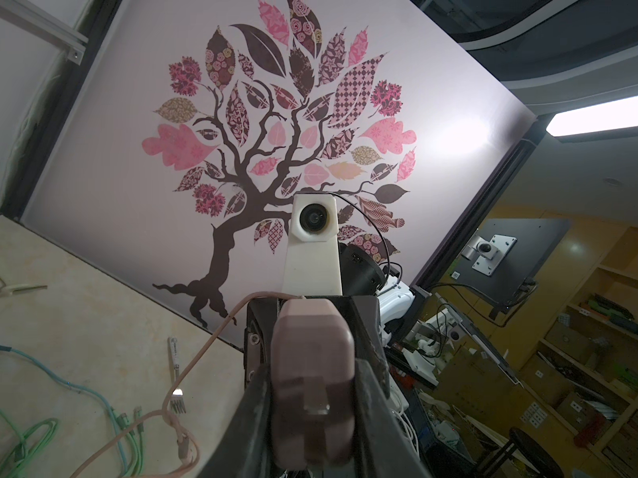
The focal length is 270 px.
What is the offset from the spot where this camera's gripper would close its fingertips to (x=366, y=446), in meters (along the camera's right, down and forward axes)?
(0.016, -0.001, -0.030)

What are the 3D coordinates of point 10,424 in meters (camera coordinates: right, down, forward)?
(-0.389, 0.218, 0.332)

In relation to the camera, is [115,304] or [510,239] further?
[510,239]

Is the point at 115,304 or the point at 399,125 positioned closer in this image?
the point at 115,304

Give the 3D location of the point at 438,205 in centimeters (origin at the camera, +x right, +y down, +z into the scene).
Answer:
(33.3, -8.9, 75.7)

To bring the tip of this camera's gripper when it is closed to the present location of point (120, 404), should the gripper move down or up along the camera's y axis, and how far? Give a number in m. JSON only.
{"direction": "down", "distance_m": 0.208}

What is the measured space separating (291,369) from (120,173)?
0.798m

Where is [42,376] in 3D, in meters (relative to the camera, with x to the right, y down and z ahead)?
(-0.423, 0.196, 0.401)

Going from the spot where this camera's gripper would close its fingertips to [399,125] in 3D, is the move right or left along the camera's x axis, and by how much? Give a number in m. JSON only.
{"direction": "right", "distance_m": 0.216}

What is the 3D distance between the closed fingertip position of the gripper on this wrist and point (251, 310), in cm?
8.7

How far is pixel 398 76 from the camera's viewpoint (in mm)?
673

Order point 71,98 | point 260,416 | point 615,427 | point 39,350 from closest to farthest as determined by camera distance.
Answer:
point 260,416 → point 39,350 → point 71,98 → point 615,427

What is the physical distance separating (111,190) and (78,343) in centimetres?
37.2

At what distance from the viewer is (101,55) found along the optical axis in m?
0.605

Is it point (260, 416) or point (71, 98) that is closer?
point (260, 416)

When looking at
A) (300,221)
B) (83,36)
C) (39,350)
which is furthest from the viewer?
(83,36)

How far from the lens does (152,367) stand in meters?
0.529

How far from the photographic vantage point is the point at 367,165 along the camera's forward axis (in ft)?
2.354

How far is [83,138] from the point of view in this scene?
0.642 metres

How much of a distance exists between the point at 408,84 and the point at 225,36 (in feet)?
1.539

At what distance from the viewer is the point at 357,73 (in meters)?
0.665

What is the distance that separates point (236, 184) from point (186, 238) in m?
0.198

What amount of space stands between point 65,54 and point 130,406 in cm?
71.7

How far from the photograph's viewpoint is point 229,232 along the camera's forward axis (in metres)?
0.727

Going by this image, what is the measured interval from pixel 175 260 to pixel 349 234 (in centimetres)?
49.0

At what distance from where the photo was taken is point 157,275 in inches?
28.90

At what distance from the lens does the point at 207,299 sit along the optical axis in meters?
0.763
